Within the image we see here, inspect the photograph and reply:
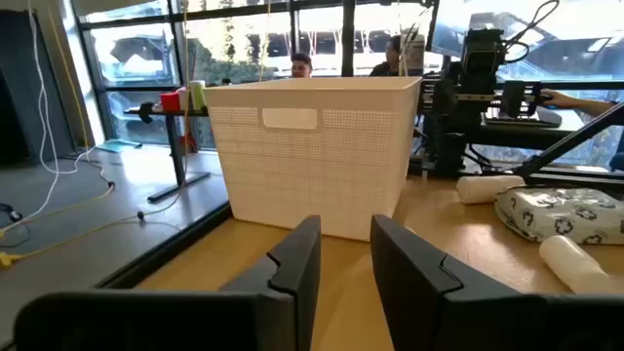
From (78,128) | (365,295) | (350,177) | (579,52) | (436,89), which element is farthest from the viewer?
(78,128)

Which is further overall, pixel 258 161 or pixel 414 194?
pixel 414 194

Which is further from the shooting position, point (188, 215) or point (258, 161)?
point (188, 215)

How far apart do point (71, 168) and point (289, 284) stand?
178.88 inches

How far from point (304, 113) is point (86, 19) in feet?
14.972

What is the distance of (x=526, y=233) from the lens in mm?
453

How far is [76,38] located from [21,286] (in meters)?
3.144

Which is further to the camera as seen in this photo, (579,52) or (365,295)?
(579,52)

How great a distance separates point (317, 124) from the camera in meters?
0.393

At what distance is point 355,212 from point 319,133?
0.385 ft

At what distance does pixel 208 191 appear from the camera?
9.679ft

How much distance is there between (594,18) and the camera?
2261 millimetres

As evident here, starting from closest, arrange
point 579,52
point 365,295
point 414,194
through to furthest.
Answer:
1. point 365,295
2. point 414,194
3. point 579,52

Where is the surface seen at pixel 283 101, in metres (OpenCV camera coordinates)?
(-0.039, -0.095, 0.391)

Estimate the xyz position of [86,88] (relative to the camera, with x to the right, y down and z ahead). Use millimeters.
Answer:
(-2745, -1082, 3749)

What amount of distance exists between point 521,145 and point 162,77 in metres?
3.782

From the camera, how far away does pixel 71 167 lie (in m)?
3.625

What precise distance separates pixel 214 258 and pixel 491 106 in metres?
0.522

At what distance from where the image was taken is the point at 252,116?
418 mm

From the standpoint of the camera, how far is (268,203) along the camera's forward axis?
47.2 cm

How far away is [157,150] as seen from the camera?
3936 mm

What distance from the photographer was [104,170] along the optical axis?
11.850 ft

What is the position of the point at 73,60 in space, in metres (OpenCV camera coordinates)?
(-2.787, -1.357, 3.605)
